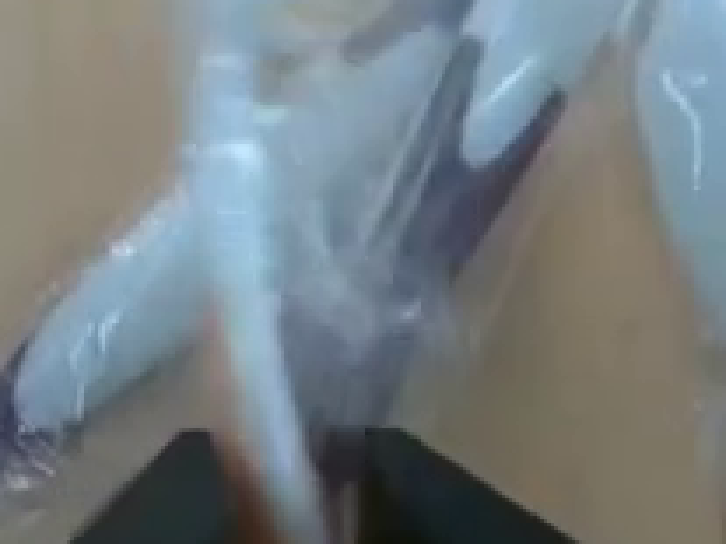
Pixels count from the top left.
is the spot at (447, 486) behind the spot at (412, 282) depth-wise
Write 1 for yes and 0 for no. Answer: 0
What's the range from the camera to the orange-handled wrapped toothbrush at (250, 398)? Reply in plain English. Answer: Roughly 11.6 cm.
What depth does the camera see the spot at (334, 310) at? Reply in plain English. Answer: That's 11.9 cm.
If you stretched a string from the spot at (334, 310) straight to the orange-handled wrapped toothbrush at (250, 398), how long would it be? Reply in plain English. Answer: Best guess: 1.3 cm.
